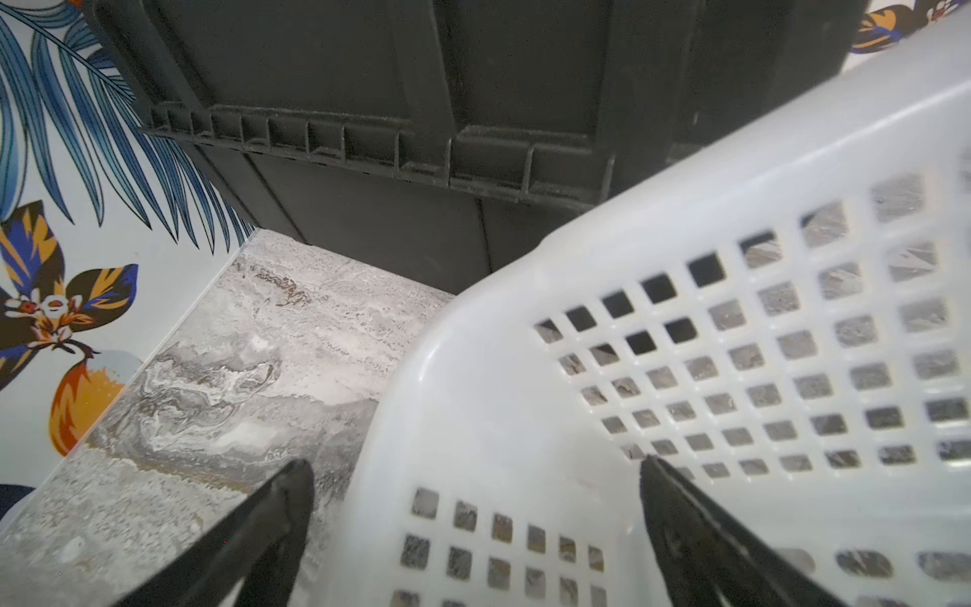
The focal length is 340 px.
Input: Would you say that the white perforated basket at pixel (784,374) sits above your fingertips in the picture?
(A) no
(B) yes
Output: (B)
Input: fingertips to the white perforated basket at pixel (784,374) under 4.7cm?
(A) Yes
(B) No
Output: (B)
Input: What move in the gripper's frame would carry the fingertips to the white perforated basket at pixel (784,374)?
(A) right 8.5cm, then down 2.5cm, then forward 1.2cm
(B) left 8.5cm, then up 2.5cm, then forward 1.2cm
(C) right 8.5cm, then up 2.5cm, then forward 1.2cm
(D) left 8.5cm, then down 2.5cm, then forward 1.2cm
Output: (C)
